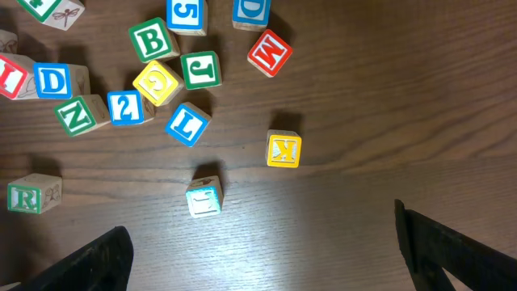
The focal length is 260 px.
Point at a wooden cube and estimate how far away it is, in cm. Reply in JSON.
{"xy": [35, 192], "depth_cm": 24.8}
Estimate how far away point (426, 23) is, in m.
0.257
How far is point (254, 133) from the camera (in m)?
0.274
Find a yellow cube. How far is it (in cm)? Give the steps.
Pixel: (158, 83)
Endpoints: (144, 69), (173, 97)
Apparent span = √((173 − 144)² + (97 − 69)²) = 40 px
Real span ≈ 3.4 cm
Distance = focal length × real span / apparent span = 260 × 3.4 / 40 = 22.1 cm
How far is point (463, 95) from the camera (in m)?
0.273
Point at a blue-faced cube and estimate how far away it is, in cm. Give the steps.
Pixel: (203, 193)
Endpoints: (201, 179), (208, 215)
Apparent span = √((208 − 201)² + (215 − 179)²) = 37 px
Real span ≈ 3.7 cm
Distance = focal length × real span / apparent span = 260 × 3.7 / 37 = 26.0 cm
